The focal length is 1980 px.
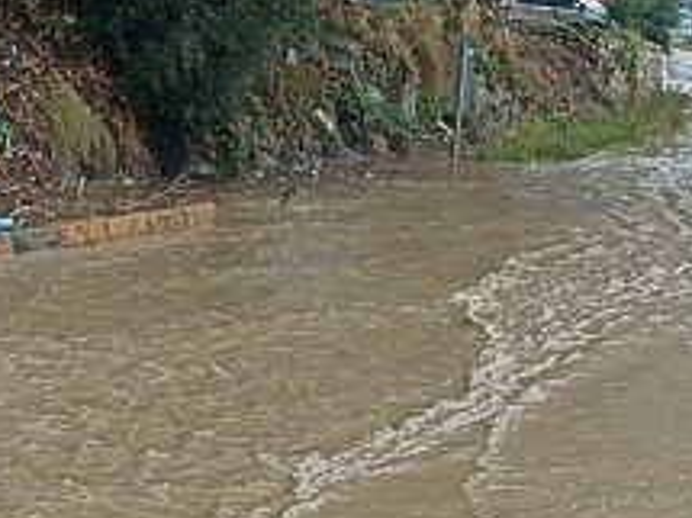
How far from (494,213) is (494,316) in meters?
6.46

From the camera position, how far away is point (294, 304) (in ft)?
42.1

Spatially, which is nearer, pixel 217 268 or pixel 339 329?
pixel 339 329

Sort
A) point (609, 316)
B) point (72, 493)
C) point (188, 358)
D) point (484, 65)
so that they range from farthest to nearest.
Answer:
point (484, 65) → point (609, 316) → point (188, 358) → point (72, 493)

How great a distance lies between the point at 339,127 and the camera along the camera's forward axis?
24.0m

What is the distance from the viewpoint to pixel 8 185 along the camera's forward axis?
17.0m

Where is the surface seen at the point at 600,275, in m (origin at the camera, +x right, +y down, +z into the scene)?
(1.95, 0.12, 15.27)

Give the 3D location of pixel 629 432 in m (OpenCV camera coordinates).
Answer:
(1.33, 0.81, 9.36)

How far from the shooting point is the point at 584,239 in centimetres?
1761

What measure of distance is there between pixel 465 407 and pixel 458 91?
13015 millimetres

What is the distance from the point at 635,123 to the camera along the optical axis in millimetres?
34544

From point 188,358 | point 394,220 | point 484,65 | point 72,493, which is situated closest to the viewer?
point 72,493

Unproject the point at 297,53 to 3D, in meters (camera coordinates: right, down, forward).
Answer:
(-0.57, -2.44, 23.36)

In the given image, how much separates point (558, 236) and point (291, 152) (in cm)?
558

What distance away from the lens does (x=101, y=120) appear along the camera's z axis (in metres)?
19.0

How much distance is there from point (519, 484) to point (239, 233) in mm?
8529

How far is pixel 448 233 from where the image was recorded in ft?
56.8

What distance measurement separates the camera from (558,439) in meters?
9.19

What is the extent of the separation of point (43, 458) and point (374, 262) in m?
7.01

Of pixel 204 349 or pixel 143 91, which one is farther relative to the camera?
pixel 143 91

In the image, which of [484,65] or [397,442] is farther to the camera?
[484,65]

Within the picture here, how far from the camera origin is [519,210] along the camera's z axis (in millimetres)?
19656

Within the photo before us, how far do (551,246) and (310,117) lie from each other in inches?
267
